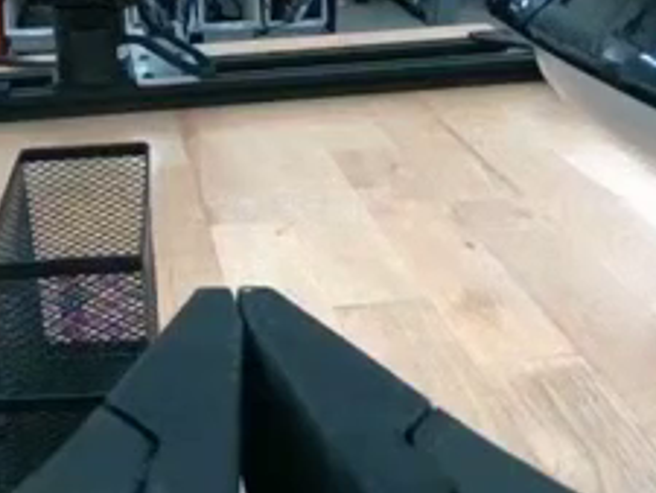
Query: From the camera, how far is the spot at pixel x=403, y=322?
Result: 44.4 centimeters
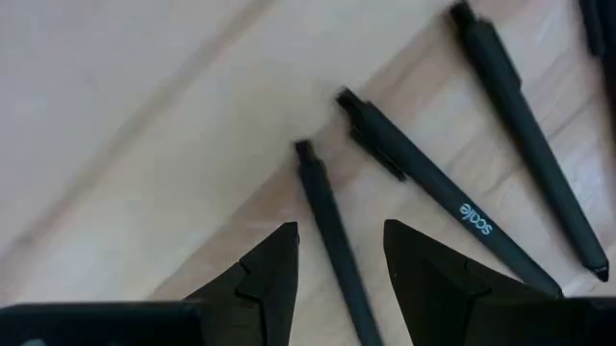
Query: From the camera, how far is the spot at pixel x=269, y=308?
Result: 6.5 centimeters
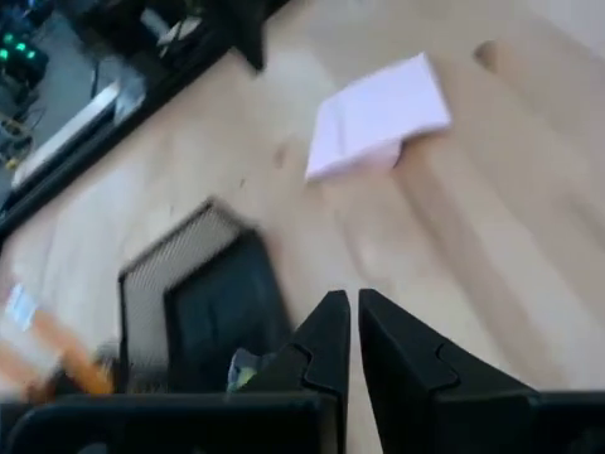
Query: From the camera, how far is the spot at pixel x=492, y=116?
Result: 26.2 centimeters
